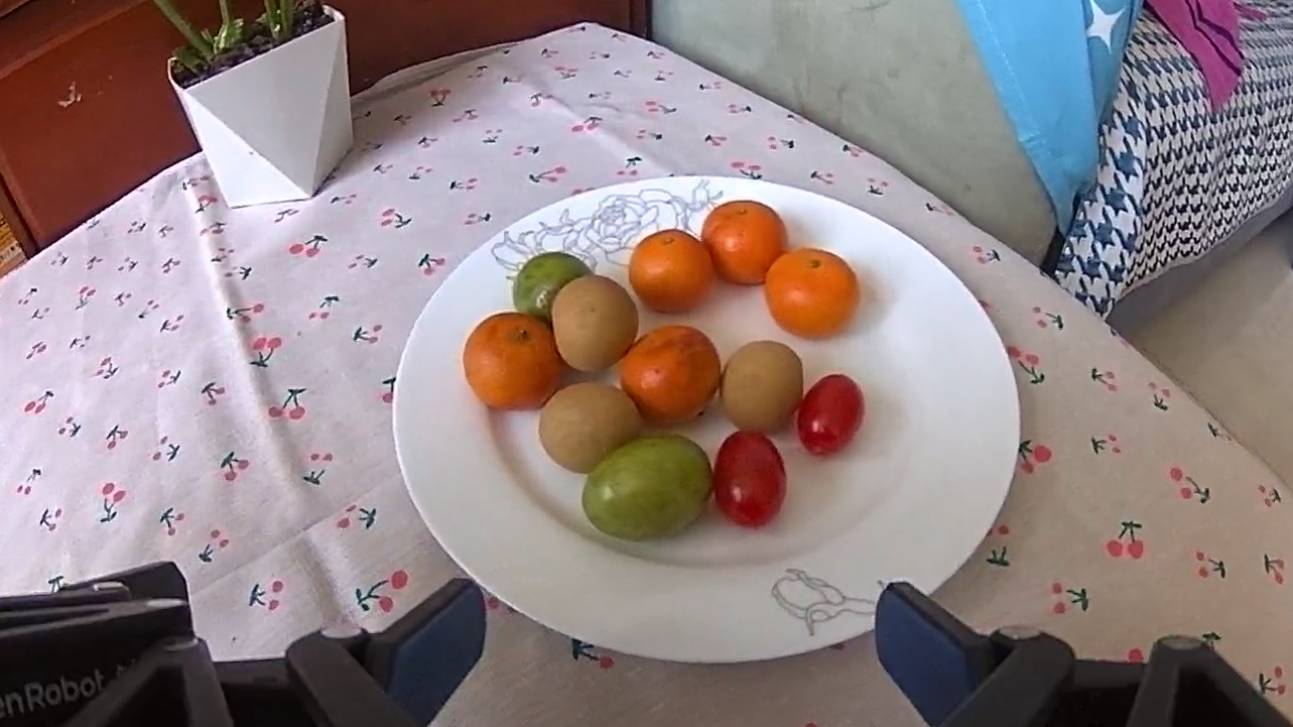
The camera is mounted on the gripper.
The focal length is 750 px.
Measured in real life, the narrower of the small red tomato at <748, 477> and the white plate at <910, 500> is the small red tomato.
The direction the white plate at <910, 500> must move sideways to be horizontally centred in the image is left.
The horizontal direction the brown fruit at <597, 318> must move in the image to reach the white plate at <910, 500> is right.
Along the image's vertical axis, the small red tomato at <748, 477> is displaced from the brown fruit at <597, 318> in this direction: down.
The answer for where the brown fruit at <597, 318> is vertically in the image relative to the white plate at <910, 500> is up.
